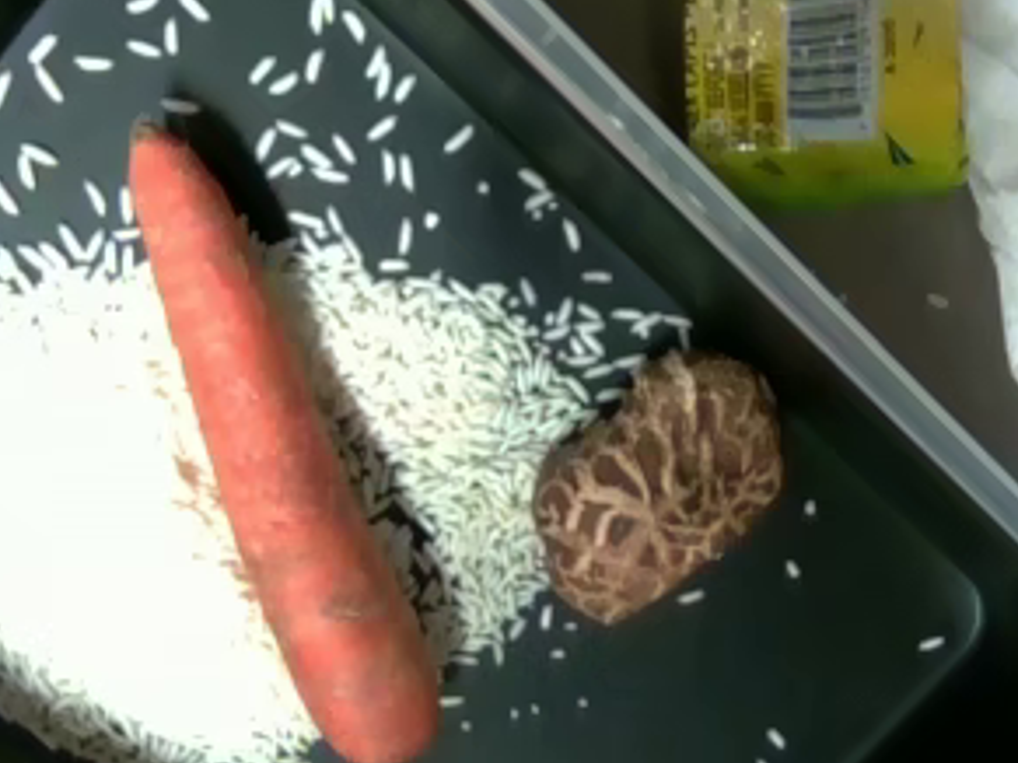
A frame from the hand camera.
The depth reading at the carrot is 0.228 m.
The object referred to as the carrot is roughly 0.132 m long.
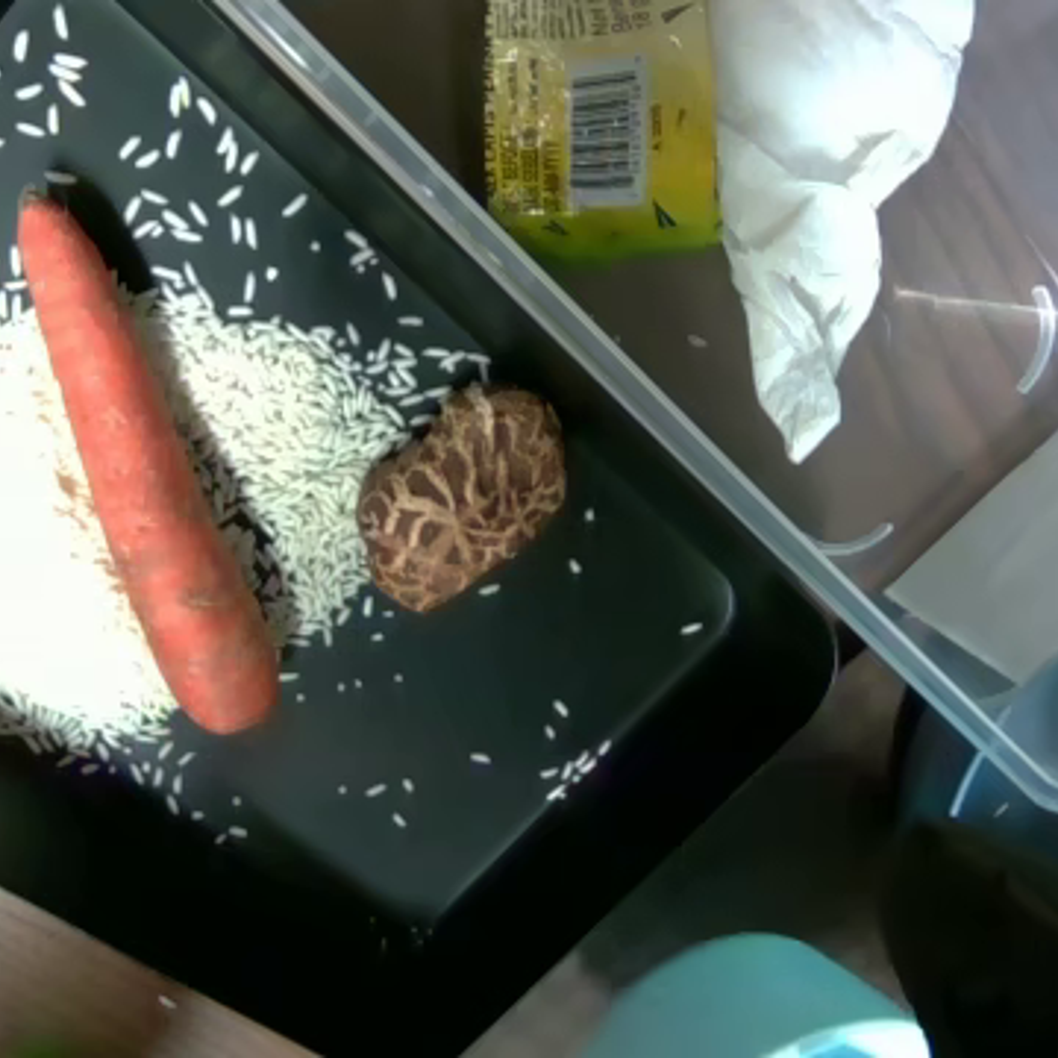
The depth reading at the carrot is 0.229 m.
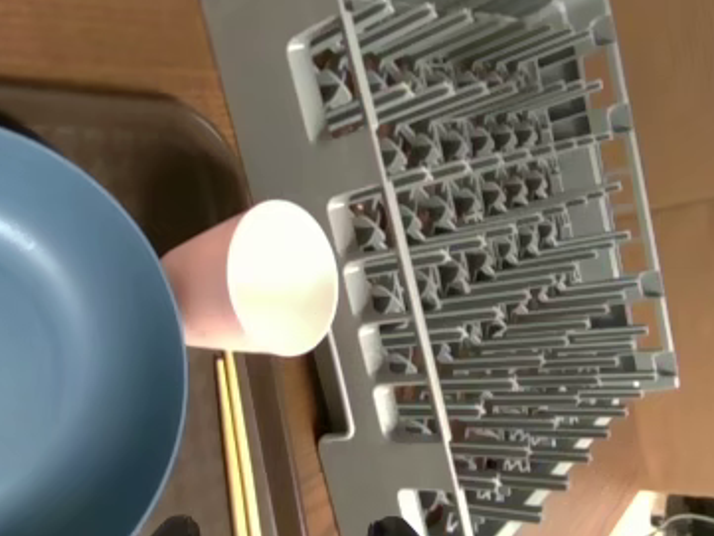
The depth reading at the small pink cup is 0.320 m.
